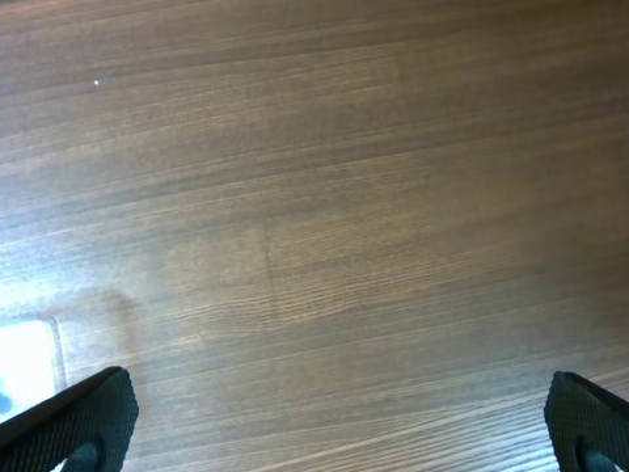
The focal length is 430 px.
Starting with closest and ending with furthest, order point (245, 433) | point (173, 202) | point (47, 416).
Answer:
point (47, 416) < point (245, 433) < point (173, 202)

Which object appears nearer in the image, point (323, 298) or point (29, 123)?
point (323, 298)

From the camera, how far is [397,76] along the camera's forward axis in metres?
0.436

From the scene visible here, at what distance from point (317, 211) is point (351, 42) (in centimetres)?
18.3

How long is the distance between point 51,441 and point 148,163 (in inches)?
15.49

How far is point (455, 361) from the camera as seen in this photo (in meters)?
0.399

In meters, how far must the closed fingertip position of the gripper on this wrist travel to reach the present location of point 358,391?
0.326

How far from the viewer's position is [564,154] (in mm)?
422

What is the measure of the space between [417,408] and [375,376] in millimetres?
49

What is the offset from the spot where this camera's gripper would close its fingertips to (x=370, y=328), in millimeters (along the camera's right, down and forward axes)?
(48, 54, 310)

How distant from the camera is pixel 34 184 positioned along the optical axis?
1.414 feet

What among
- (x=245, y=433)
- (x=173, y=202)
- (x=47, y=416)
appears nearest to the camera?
(x=47, y=416)

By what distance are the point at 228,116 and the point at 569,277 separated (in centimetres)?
37.8

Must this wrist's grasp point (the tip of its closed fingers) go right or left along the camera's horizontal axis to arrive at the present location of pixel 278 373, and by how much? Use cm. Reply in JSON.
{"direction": "left", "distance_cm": 3.9}

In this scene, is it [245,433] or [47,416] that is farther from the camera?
[245,433]

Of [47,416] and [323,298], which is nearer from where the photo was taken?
[47,416]

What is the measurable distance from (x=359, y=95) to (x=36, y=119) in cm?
32.5

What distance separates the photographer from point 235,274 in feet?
1.361

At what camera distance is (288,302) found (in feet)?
1.346

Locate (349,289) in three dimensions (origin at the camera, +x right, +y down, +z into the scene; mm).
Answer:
(34, 51, 410)

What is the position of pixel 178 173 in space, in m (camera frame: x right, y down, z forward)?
(-0.133, -0.061, 0.429)

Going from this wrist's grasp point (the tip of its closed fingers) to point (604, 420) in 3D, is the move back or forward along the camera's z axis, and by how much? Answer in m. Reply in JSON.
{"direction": "back", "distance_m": 0.023}

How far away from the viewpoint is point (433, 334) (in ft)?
1.321

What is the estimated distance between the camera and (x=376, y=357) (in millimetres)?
402

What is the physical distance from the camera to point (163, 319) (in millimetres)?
411

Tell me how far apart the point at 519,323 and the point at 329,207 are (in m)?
0.218

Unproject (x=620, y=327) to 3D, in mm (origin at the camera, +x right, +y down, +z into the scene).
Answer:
(304, 91, 399)
